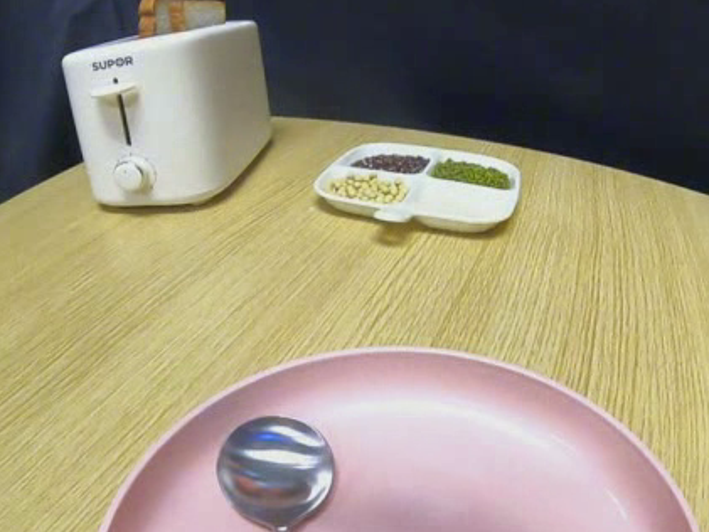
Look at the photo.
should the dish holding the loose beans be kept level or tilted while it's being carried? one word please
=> level
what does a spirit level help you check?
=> whether a surface is level or plumb
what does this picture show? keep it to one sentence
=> a wooden table with a white toaster holding bread, a white divided dish with three kinds of beans, and a pink plate with a shiny metal spoon on it.
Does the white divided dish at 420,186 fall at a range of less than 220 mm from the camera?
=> No.
